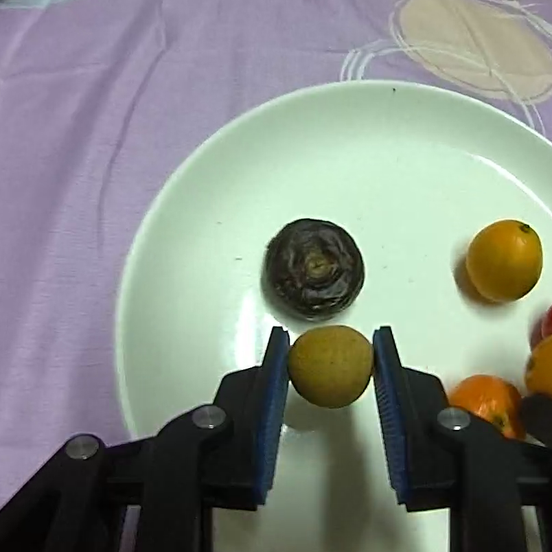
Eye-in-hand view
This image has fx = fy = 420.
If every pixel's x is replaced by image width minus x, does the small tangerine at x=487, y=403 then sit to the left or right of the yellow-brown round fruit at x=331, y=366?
Left

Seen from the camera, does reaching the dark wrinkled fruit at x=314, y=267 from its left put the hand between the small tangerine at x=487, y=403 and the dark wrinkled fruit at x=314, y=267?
No

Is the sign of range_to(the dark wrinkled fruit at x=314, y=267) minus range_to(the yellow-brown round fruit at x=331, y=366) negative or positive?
Positive

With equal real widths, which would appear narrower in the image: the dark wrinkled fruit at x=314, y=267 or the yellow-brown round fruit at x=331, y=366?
The dark wrinkled fruit

